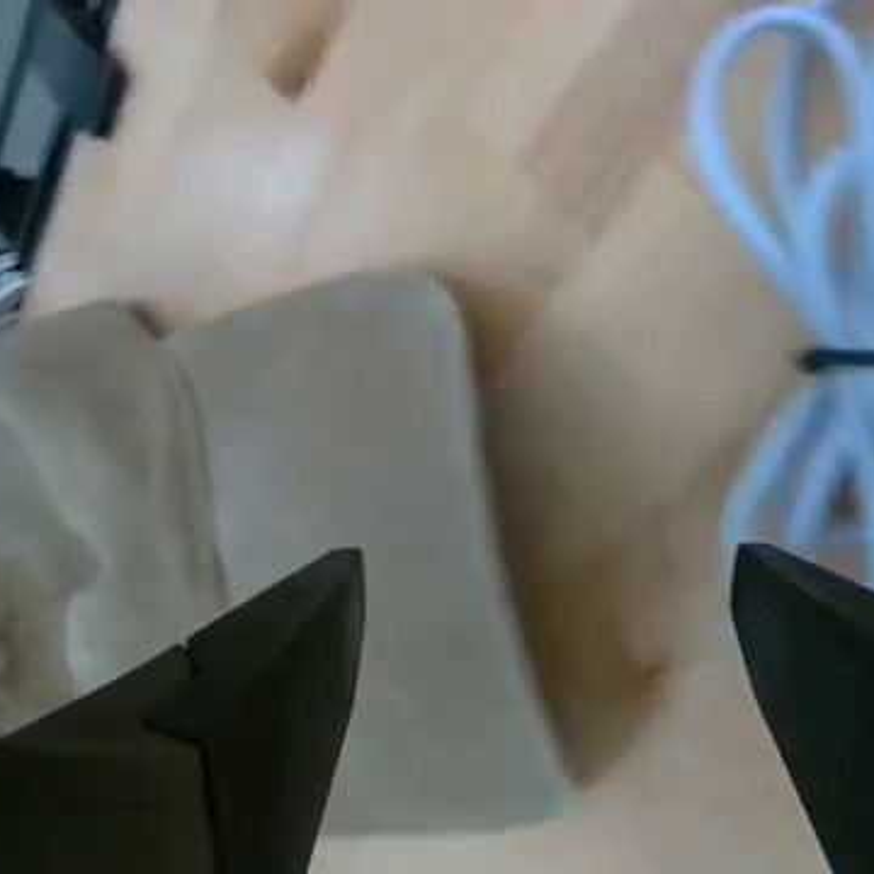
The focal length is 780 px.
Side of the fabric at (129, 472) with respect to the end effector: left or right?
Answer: left
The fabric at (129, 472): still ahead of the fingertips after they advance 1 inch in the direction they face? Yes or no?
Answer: Yes.
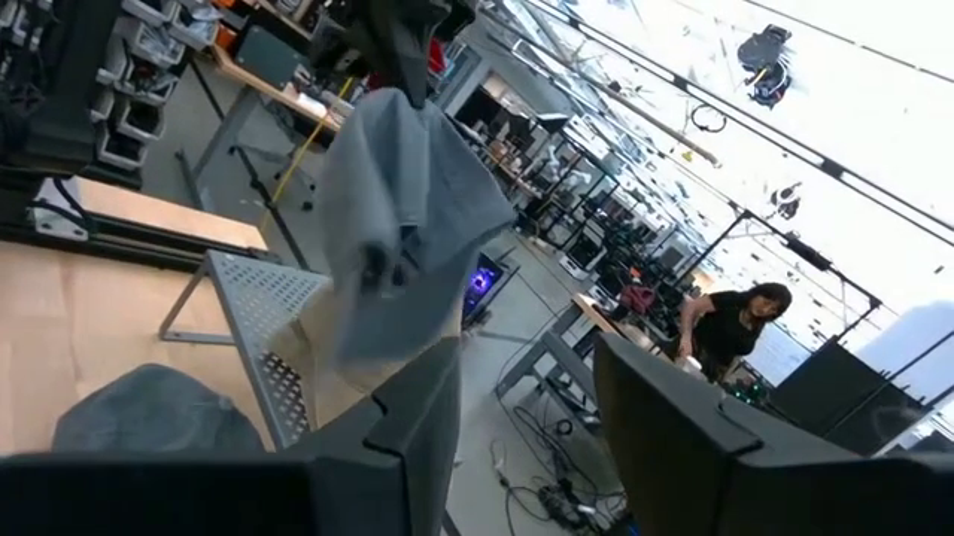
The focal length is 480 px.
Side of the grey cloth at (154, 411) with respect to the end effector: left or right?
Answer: left
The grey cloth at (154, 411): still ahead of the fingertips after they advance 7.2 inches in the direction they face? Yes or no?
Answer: Yes.
